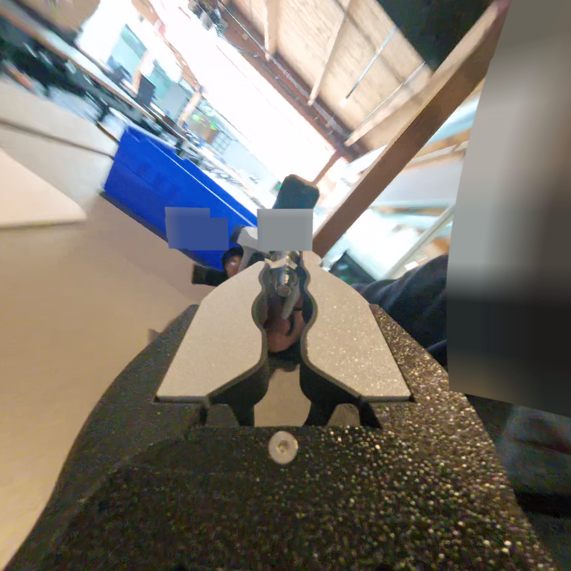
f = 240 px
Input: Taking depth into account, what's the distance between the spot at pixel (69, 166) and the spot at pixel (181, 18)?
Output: About 6640mm.
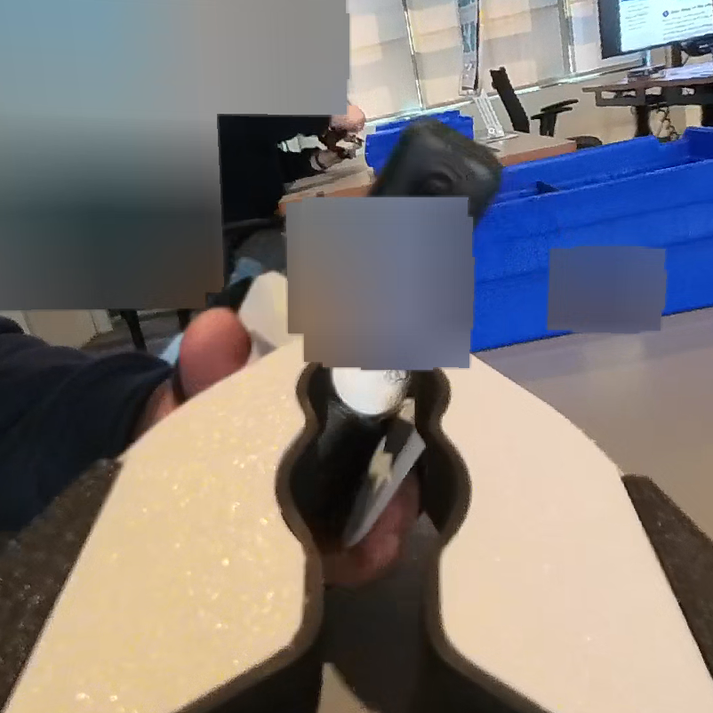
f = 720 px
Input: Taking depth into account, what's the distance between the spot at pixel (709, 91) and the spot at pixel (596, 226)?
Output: About 3457mm.
